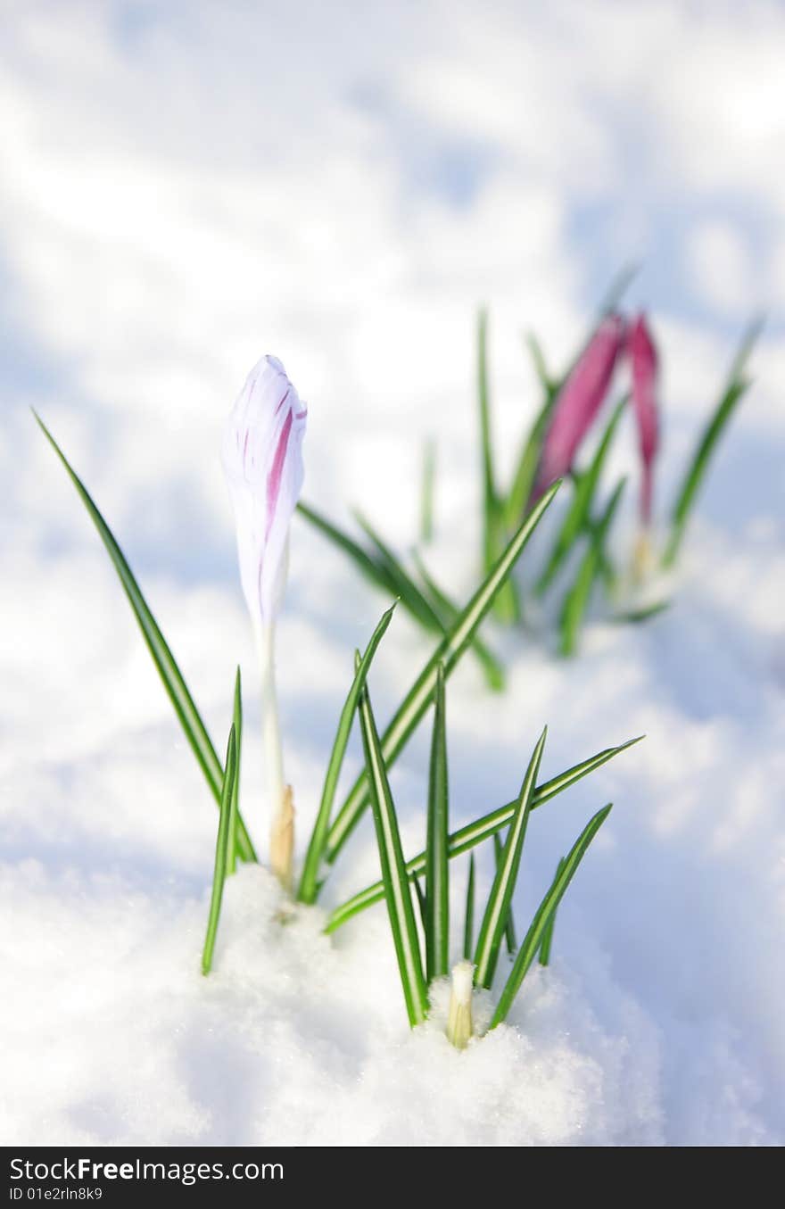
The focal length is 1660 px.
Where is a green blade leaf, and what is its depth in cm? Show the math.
Pixel: (156, 650)
Edge pixels: (37, 415), (254, 857)
Size in pixels = sqrt((254 - 37)^2 + (857 - 415)^2) = 492 px
Real size ≈ 9.7 cm
Distance = focal length * real size / size in pixels = 1660 * 9.7 / 492 = 32.7 cm
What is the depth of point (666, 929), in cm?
36.2
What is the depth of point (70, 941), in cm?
32.9
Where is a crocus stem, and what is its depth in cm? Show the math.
Pixel: (274, 762)
Edge pixels: (264, 626), (285, 885)
Size in pixels = sqrt((285 - 264)^2 + (885 - 626)^2) = 260 px
Real size ≈ 5.1 cm
Distance = focal length * real size / size in pixels = 1660 * 5.1 / 260 = 32.6 cm
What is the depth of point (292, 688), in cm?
42.0
